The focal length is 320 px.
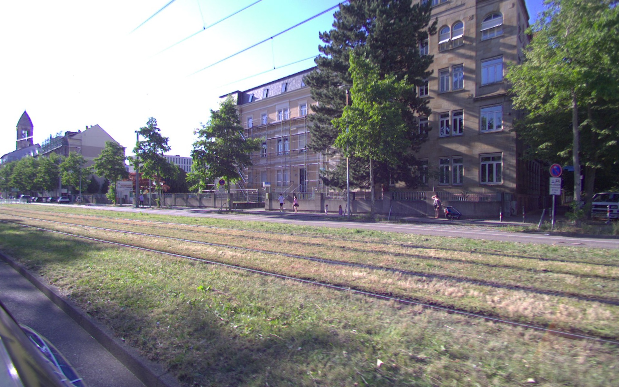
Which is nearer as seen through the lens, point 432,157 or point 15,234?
point 15,234

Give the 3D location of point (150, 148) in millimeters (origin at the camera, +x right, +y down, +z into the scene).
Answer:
(-19976, -5487, 41623)

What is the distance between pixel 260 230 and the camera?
1329 centimetres

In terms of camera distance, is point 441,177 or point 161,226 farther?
point 441,177

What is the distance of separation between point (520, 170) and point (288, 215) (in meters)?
20.8

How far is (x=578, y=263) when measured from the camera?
6.44 m

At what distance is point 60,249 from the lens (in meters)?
7.94

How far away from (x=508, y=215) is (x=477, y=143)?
783 centimetres

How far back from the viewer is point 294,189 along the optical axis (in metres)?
43.4

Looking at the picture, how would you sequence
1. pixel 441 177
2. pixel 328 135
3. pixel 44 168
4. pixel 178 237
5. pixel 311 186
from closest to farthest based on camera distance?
pixel 178 237 < pixel 441 177 < pixel 328 135 < pixel 311 186 < pixel 44 168

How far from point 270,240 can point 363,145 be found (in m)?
11.7

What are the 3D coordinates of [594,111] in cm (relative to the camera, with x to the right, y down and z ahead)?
(1646, -446, 1829)

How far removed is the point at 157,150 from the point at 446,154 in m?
35.0

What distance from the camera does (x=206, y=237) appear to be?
1028 cm

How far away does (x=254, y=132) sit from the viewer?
161 feet

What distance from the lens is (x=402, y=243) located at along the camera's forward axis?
943cm

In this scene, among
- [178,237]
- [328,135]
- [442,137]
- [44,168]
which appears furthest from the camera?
[44,168]

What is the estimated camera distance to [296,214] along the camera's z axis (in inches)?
1141

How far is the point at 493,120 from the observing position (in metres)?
27.6

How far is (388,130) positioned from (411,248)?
37.0 ft

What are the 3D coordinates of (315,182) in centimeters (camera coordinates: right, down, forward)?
(132, -119, 4100)

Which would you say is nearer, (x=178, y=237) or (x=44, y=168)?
(x=178, y=237)

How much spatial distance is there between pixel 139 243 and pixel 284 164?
118 feet
